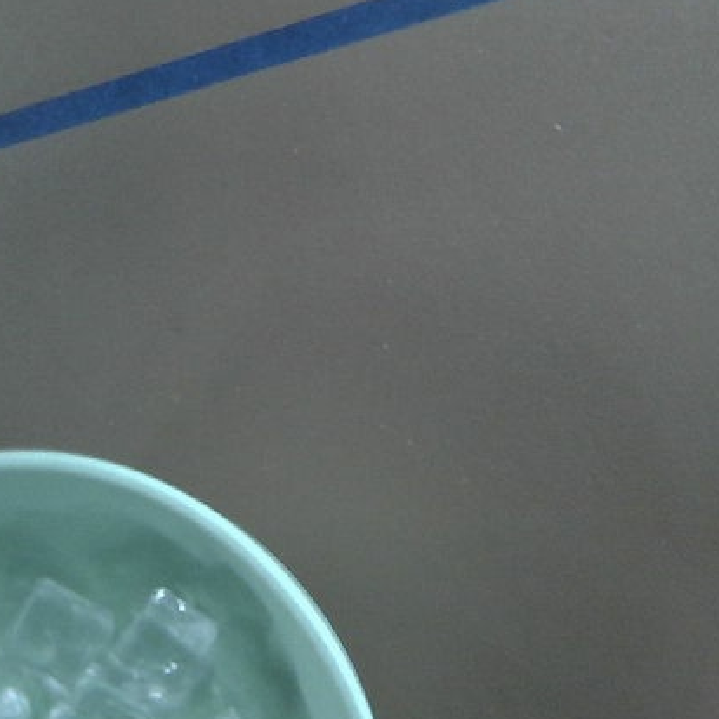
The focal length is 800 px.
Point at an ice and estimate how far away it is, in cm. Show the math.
Pixel: (61, 629)
Edge pixels: (19, 613), (97, 654)
Apparent size = √((97 − 19)² + (654 − 613)²) = 88 px
Physical size ≈ 2.1 cm
Distance from the camera = focal length × physical size ÷ apparent size = 800 × 2.1 ÷ 88 = 19.1 cm
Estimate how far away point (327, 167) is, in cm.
20.3
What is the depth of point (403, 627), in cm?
18.8
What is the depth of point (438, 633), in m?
0.185
